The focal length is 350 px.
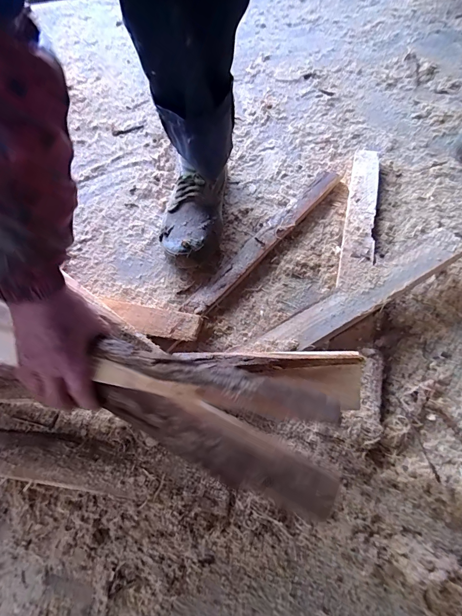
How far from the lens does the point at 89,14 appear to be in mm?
1010

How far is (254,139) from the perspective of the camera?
707 millimetres

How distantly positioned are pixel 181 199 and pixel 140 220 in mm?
105

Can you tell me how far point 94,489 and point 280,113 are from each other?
75.3cm

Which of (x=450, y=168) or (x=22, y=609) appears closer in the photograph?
(x=22, y=609)

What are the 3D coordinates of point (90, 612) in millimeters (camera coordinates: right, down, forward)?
(-144, 312, 357)

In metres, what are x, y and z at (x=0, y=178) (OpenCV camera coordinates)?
(-0.186, -0.104, 0.281)

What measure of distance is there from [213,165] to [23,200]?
9.09 inches

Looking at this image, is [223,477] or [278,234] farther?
[278,234]

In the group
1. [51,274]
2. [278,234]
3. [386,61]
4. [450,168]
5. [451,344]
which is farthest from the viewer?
[386,61]

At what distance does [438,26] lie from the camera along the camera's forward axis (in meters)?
0.842

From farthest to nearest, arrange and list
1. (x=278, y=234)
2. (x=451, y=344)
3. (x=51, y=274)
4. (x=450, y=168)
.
(x=450, y=168), (x=278, y=234), (x=451, y=344), (x=51, y=274)

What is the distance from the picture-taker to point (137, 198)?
649 millimetres

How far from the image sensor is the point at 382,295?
0.456 m

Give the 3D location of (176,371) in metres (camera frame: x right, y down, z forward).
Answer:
(-0.057, 0.066, 0.362)

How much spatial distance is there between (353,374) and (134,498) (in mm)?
275

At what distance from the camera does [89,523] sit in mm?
382

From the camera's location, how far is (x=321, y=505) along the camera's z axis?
314 millimetres

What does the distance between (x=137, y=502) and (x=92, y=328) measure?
19.8 centimetres

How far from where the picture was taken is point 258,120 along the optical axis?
2.398ft

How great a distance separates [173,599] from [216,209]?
1.637 ft

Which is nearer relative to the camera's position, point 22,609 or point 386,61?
point 22,609

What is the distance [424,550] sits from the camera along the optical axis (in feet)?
1.134
